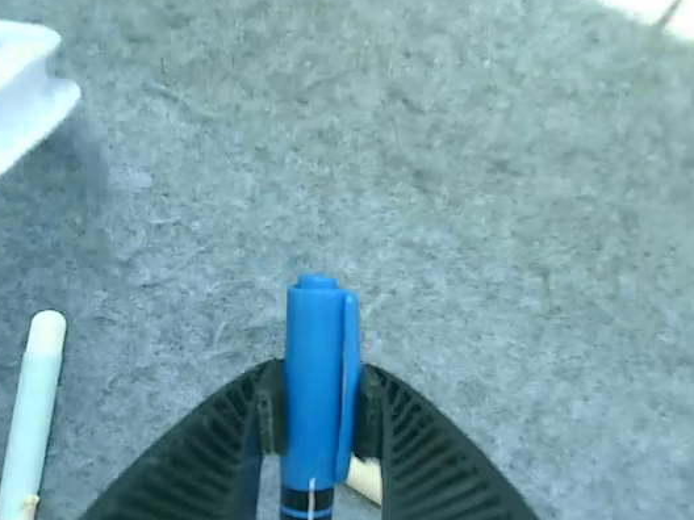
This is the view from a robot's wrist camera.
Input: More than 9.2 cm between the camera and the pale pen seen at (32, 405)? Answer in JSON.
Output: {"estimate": true}
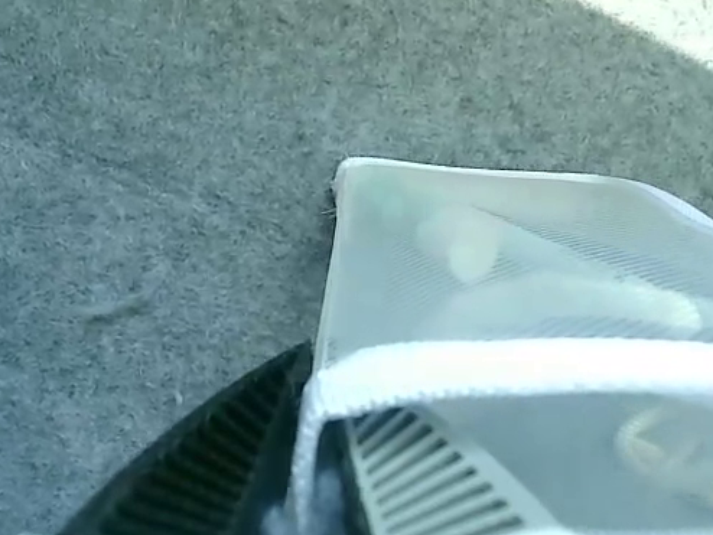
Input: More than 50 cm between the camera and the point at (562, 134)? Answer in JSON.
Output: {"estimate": false}
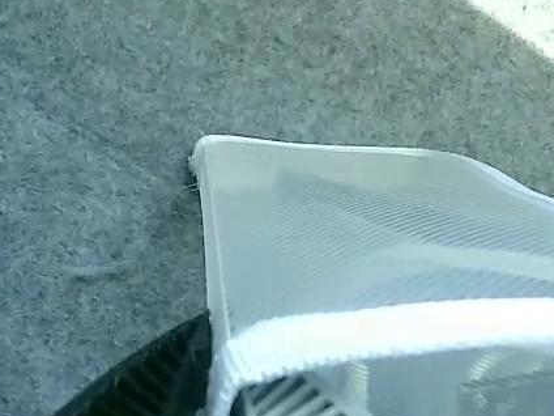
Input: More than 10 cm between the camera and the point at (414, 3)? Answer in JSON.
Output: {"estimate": true}
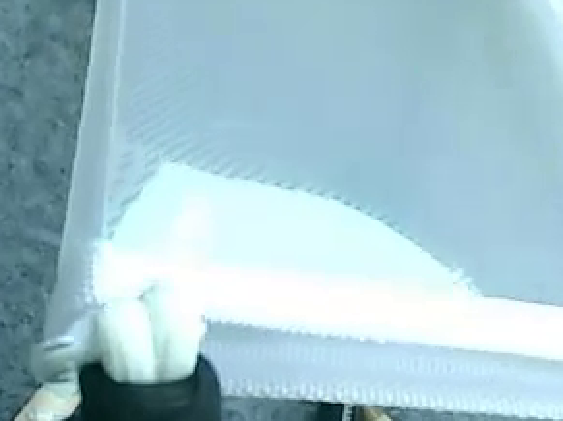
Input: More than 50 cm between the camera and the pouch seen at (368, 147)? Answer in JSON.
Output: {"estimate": false}
